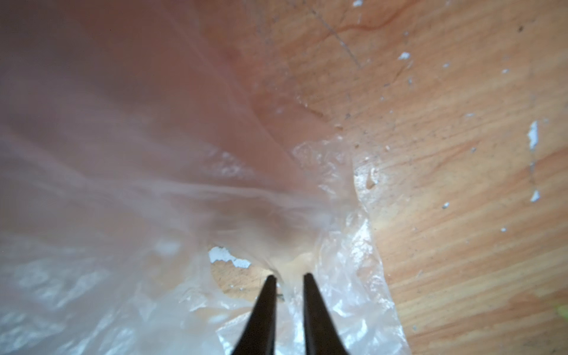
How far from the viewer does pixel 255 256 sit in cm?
10.9

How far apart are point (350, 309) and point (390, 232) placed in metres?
0.05

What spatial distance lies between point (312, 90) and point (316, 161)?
0.03 m

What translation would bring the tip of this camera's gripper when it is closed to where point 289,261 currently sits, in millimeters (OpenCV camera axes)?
(1, -4, 16)

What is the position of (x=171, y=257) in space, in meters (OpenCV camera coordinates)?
(-0.064, 0.044, 0.109)

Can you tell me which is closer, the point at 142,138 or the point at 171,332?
the point at 142,138

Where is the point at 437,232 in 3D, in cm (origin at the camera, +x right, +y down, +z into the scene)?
(8.3, 3.1, 10.9)

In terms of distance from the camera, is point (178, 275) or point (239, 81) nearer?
point (239, 81)

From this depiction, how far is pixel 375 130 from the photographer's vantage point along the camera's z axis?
0.09 meters

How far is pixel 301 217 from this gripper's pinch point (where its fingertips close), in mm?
30

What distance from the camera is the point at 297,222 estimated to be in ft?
0.34

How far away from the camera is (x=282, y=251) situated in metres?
0.11

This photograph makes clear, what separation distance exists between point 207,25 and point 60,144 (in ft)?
0.27

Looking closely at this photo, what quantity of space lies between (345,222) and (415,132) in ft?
0.17

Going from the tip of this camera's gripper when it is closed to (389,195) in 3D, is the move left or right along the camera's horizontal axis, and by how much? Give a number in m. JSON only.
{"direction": "right", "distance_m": 0.052}

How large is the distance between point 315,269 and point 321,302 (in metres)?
0.04

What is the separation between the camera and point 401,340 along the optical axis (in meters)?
0.14

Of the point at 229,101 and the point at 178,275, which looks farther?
the point at 178,275

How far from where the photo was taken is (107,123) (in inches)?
3.40

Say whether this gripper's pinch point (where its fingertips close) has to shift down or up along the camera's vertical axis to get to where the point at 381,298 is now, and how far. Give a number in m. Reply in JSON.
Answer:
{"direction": "down", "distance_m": 0.022}

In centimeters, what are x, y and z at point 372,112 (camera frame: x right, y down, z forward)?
(3.8, -2.5, 8.8)

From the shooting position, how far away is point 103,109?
0.08 metres

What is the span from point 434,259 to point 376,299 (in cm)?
4.0

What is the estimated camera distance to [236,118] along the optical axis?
0.285 ft

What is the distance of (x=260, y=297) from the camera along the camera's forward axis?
0.256ft
